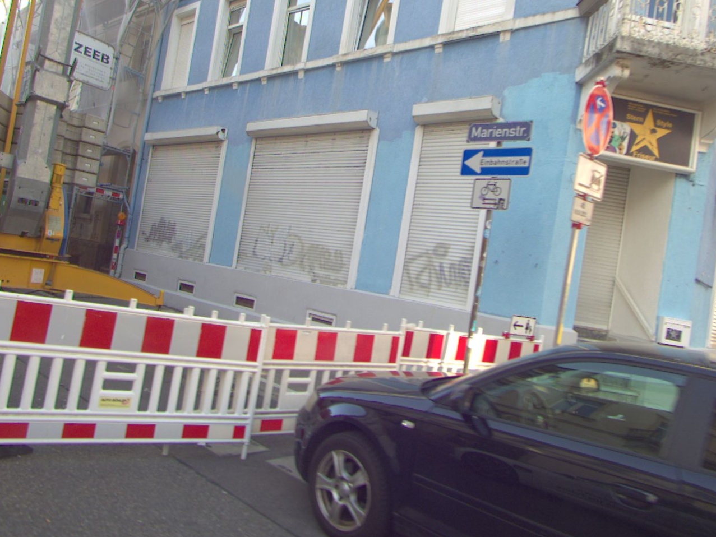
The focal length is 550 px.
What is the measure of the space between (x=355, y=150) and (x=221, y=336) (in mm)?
3909

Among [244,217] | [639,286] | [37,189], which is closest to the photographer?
[639,286]

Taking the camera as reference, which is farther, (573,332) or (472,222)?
(472,222)

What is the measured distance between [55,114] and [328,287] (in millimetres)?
5430

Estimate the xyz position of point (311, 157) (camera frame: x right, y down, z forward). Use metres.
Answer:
(-0.86, -1.96, 10.13)

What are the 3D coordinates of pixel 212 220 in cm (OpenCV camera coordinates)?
(-316, -102, 1208)

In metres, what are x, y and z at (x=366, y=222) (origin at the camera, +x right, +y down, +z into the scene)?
(0.15, -0.74, 9.14)

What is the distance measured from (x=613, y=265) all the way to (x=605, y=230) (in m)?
0.53

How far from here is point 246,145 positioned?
11.6 meters

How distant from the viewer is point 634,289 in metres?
7.68

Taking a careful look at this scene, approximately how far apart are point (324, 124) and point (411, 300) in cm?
351

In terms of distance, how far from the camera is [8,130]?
36.5 feet

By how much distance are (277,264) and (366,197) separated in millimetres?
2357

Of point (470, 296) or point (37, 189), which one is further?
point (37, 189)

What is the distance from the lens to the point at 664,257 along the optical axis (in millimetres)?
7124

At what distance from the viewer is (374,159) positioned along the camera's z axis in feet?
30.0

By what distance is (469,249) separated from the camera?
7.71 meters

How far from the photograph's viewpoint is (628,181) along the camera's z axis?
26.8ft

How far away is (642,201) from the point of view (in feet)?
25.7

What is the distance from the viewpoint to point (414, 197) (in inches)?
335

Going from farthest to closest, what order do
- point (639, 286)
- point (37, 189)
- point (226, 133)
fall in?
point (226, 133) → point (37, 189) → point (639, 286)

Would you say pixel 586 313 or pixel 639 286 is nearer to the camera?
pixel 639 286

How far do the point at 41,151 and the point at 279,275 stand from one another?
4.46m
